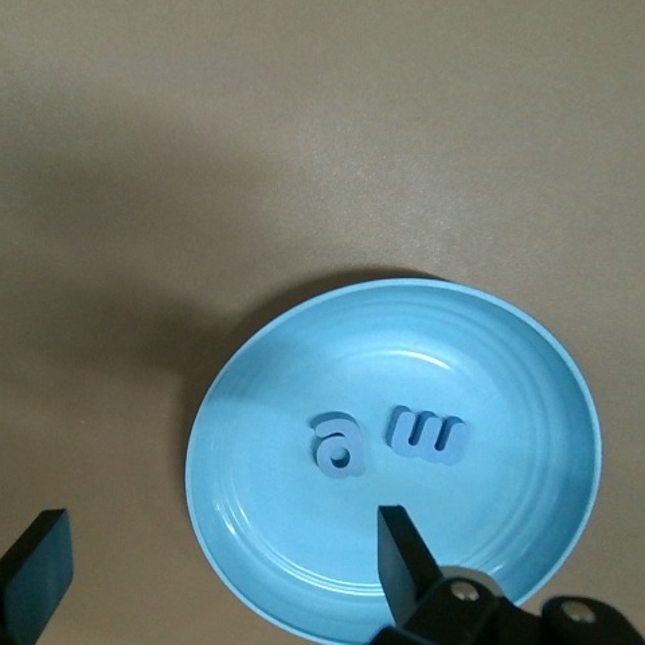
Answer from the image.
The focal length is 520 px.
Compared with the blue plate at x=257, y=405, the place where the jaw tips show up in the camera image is lower.
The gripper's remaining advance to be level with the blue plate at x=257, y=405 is 90 mm.
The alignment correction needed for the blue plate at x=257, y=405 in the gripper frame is 11 mm to the right and 11 mm up.
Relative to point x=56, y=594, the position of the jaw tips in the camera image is higher.
